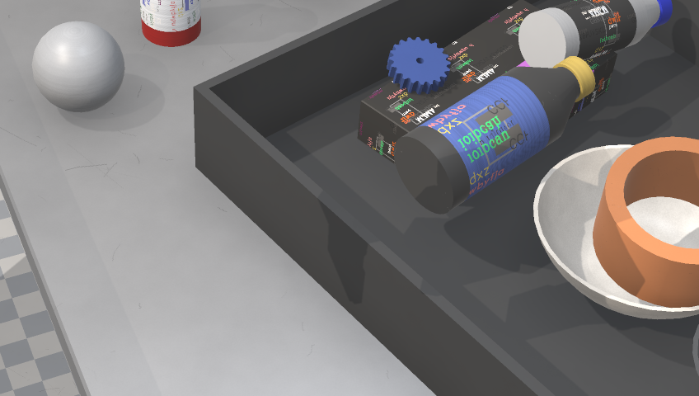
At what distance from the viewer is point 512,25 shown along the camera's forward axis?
100.2cm

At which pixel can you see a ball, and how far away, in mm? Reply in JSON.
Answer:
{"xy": [78, 66], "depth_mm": 912}

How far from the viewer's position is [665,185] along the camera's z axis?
0.838 meters

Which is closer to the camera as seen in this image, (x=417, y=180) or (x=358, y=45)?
(x=417, y=180)

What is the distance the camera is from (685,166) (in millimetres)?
821

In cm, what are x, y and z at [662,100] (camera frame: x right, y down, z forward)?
(24.6, -7.7, 100.8)

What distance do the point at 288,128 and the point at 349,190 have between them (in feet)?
0.257

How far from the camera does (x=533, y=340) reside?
32.53 inches

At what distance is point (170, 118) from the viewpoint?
37.81 inches

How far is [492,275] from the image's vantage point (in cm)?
86.4

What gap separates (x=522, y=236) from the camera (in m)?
0.892

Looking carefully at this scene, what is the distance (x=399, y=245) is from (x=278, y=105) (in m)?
0.144

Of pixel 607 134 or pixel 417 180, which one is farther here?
pixel 607 134

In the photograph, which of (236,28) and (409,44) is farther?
(236,28)

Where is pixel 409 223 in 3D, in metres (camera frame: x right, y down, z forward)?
(0.042, 0.018, 0.894)

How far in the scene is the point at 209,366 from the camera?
0.799 metres

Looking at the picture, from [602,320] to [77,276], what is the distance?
0.346m
